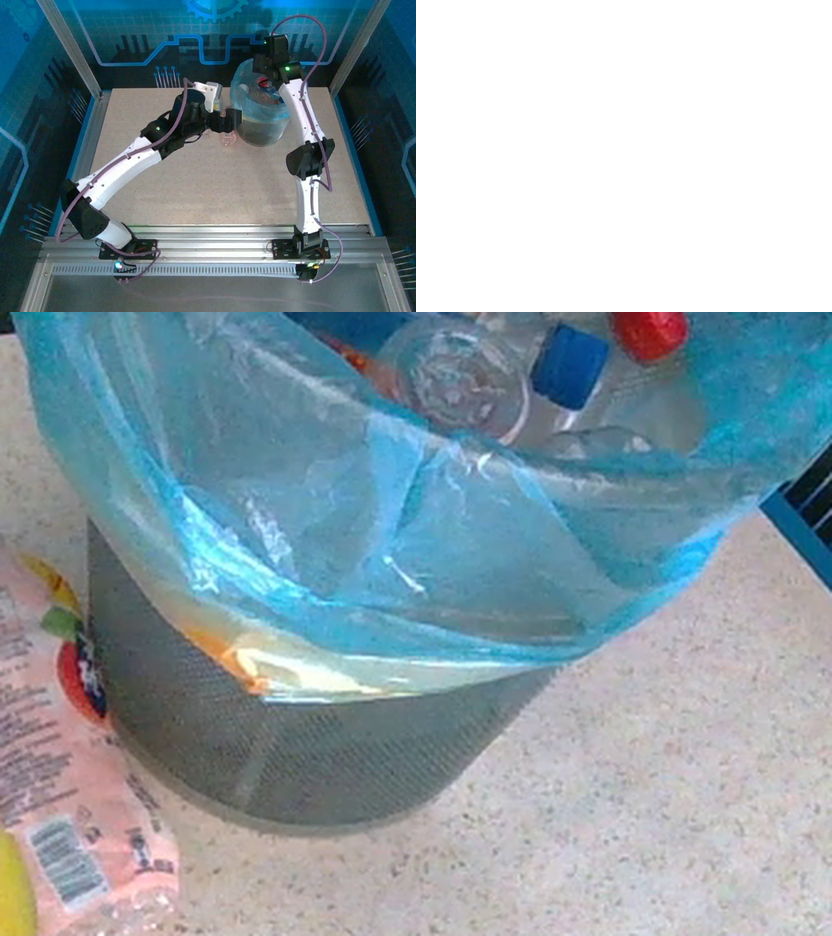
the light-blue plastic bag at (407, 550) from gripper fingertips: 15.2 centimeters.
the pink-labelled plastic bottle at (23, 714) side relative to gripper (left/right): Left.
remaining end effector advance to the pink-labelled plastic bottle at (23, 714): 23.0 centimeters.
